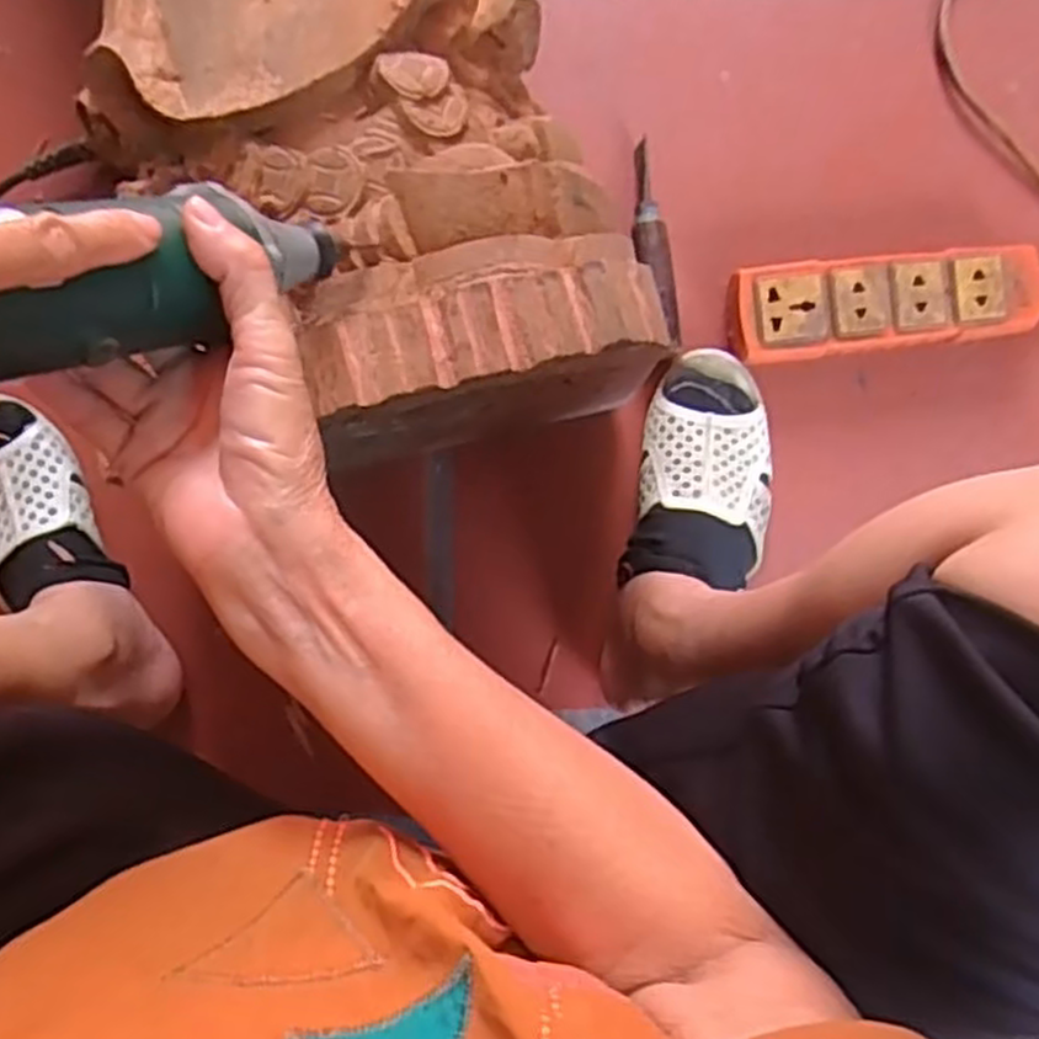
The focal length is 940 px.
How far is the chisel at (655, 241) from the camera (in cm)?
63.6
